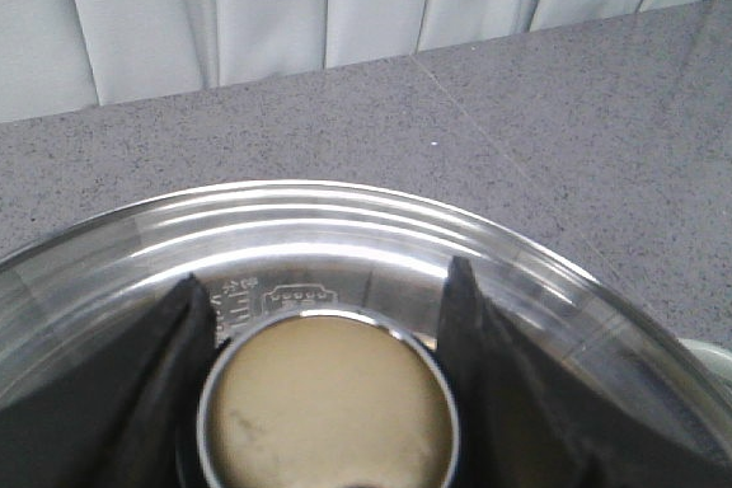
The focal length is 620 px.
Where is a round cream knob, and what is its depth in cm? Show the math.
Position in the image: (328, 422)
Opposite edges: (197, 415), (459, 415)
Apparent size = 459 - 197 = 262 px
True size ≈ 3.9 cm
Depth = focal length × true size / apparent size = 620 × 3.9 / 262 = 9.2 cm
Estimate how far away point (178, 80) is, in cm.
50.0
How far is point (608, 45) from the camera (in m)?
0.61
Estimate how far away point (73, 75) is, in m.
0.46
